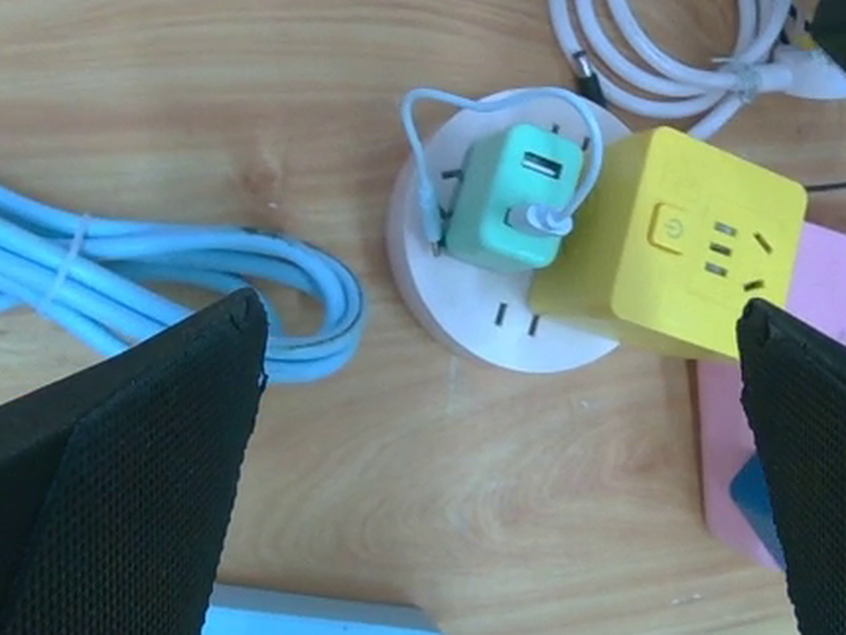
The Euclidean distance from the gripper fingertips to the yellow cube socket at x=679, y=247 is 0.110 m.
